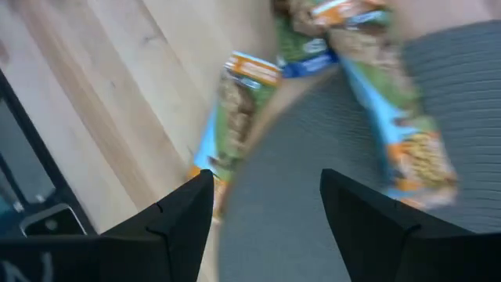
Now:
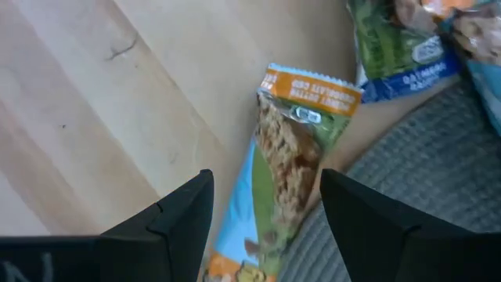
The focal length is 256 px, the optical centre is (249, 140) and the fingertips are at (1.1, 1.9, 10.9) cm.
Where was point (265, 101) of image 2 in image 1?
[226, 73]
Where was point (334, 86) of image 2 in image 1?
[267, 66]
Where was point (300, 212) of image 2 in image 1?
[242, 142]
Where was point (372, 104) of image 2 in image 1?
[291, 79]
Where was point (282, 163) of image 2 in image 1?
[231, 110]
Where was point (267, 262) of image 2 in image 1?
[221, 171]
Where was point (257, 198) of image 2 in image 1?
[215, 131]
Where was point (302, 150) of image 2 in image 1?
[244, 104]
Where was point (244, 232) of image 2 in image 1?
[206, 152]
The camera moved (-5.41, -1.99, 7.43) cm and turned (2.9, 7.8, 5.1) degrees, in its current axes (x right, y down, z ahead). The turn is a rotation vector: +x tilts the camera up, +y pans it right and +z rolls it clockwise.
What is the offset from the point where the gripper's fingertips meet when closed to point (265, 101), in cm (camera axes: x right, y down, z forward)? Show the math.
In image 1: (226, 73)
Lens distortion: small
Without the rotation = (226, 73) rotated by (-2.9, -7.8, -5.1) degrees = (185, 89)
Shift in x = 185 - 265 = -80 px
Pixels from centre = 185 - 249 = -64 px
Depth = (focal length · move right - pixels from centre · move ahead) / shift = (256 · (-5.41) - (-64) · 7.43) / (-80) = (-1384.96 - (-475.52)) / (-80) = -909.44 / (-80) = 11.4 cm
Right of the camera = (x - centre x) · depth / focal length = (265 - 249) · 11.4 / 256 = 0.7 cm
Down from the camera = (y - centre y) · depth / focal length = (101 - 140) · 11.4 / 256 = -1.7 cm
From the fingertips = (right, down, depth) - fingertips = (0.7, -1.7, 11.4) - (1.1, 1.9, 10.9) = (-0.4, -3.6, 0.5) cm
Is that point where the fingertips would close? no
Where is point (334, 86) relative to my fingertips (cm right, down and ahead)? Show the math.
In image 1: (267, 66)
Lens distortion: small
Without the rotation = (267, 66) rotated by (-2.9, -7.8, -5.1) degrees = (226, 80)
Shift in x = 226 - 334 = -108 px
Pixels from centre = 226 - 249 = -23 px
Depth = (focal length · move right - pixels from centre · move ahead) / shift = (256 · (-5.41) - (-23) · 7.43) / (-108) = (-1384.96 - (-170.89)) / (-108) = -1214.07 / (-108) = 11.2 cm
Right of the camera = (x - centre x) · depth / focal length = (334 - 249) · 11.2 / 256 = 3.7 cm
Down from the camera = (y - centre y) · depth / focal length = (86 - 140) · 11.2 / 256 = -2.4 cm
From the fingertips = (right, down, depth) - fingertips = (3.7, -2.4, 11.2) - (1.1, 1.9, 10.9) = (2.6, -4.3, 0.3) cm
Is that point where the fingertips would close? no
